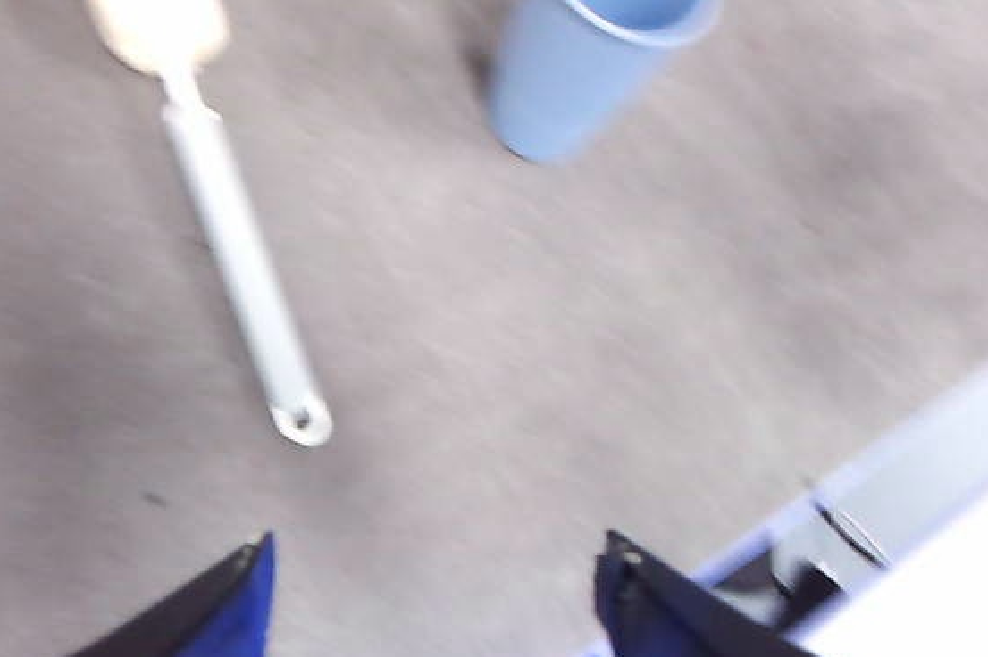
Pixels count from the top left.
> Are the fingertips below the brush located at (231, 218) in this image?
yes
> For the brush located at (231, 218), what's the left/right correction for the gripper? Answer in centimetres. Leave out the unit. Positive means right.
-9.2
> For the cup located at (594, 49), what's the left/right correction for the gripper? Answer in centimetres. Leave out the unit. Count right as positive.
+6.9
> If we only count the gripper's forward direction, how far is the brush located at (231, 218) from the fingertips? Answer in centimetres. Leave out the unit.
25.2
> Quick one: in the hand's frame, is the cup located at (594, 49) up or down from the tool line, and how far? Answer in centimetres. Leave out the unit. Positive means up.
+9.0
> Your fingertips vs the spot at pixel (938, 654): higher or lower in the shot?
higher
